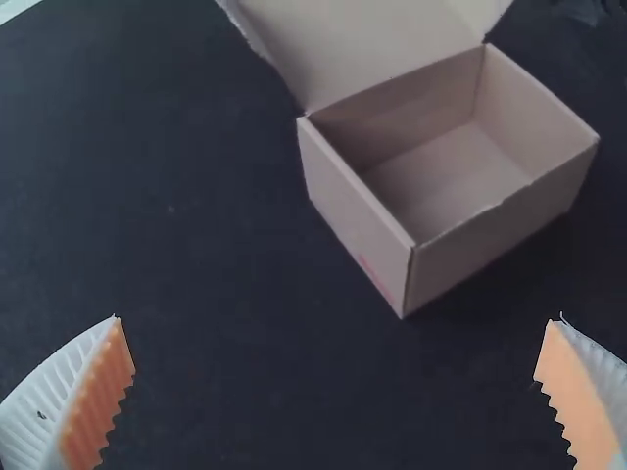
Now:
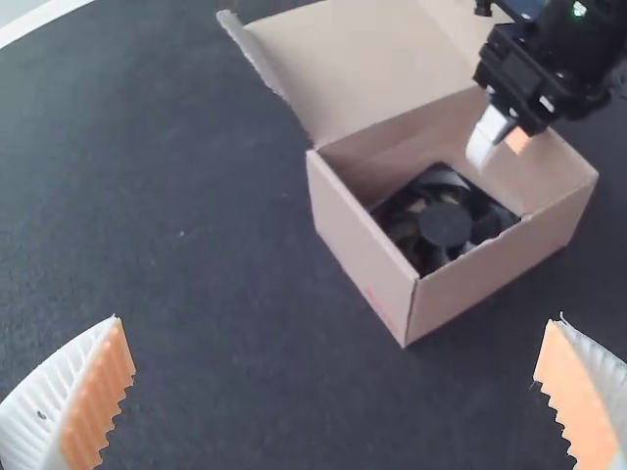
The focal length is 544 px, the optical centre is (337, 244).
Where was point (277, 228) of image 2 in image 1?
[269, 198]
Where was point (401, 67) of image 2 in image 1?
[393, 29]
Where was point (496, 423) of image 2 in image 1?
[499, 398]
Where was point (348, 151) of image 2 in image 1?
[340, 116]
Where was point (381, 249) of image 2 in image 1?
[376, 217]
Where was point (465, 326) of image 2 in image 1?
[466, 296]
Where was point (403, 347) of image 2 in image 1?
[401, 318]
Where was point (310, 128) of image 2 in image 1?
[299, 94]
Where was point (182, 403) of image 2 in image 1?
[174, 383]
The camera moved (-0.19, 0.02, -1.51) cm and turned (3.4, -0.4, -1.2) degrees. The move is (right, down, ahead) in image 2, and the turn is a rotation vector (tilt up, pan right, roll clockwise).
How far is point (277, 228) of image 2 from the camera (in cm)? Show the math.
Same point in image 1: (269, 198)
Lens distortion: small
Corrected for the turn = (269, 198) rotated by (-3.4, 0.4, 1.2) degrees = (274, 229)
Disparity in x = 274 - 277 = -3 px, too small to triangulate
Estimated depth ≈ 44.2 cm
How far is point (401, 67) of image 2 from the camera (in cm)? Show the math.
Same point in image 1: (393, 29)
Lens distortion: too large to triangulate
Estimated depth ≈ 40.2 cm
